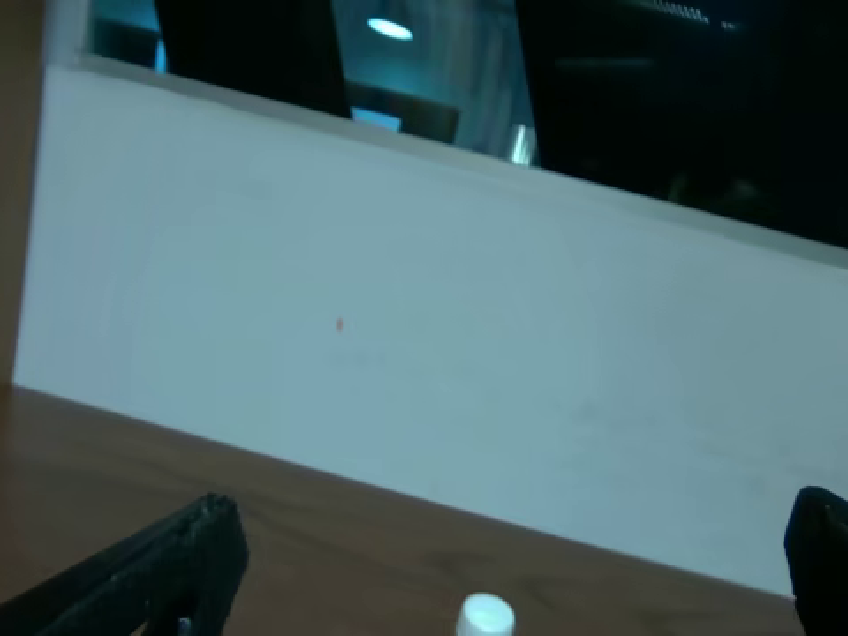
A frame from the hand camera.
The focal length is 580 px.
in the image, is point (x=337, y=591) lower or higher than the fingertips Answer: lower
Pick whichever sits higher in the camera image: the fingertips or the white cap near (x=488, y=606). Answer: the fingertips
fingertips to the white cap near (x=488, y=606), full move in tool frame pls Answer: 0.7 cm left / 20.9 cm down / 14.2 cm forward
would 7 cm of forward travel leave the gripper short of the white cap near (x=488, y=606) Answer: yes
